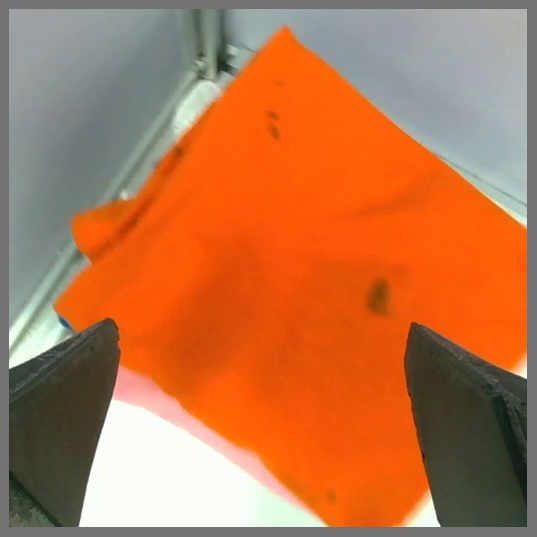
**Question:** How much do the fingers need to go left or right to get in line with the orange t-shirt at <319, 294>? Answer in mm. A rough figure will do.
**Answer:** right 32 millimetres

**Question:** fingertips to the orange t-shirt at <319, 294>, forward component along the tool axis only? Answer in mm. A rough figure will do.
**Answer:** 91 millimetres

